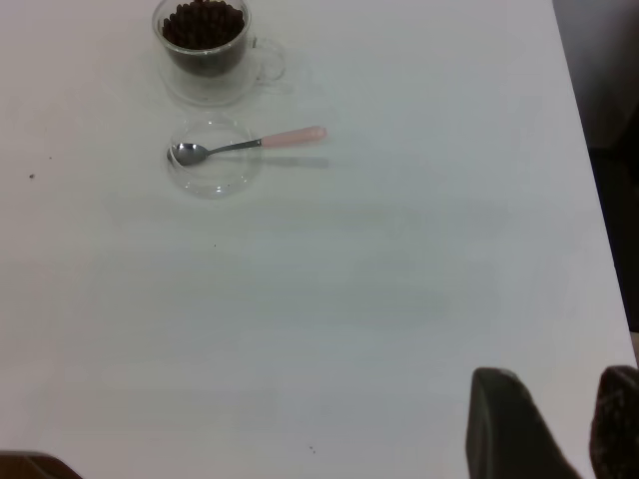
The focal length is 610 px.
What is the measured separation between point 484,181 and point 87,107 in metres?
0.388

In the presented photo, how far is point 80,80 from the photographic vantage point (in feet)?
2.017

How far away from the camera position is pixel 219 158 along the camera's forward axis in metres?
0.570

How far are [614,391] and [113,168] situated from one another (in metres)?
0.517

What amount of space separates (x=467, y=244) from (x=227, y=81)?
0.912ft

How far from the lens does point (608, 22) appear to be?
0.949 meters

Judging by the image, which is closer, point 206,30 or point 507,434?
point 507,434

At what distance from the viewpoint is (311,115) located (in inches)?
23.49

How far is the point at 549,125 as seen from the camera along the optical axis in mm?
592

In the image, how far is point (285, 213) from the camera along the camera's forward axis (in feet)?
1.780

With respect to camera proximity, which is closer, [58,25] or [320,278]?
[320,278]

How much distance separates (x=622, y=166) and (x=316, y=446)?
762 mm

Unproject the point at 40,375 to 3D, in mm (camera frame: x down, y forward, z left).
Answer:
(101, 471, 210)

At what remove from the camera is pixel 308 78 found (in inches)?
24.39

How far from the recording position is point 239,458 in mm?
443

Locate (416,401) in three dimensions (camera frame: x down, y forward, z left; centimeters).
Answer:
(11.9, 46.3, -7.8)

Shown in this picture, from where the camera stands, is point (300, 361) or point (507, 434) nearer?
point (507, 434)

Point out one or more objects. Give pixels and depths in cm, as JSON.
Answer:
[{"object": "spoon", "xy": [250, 144], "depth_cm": 57.5}]
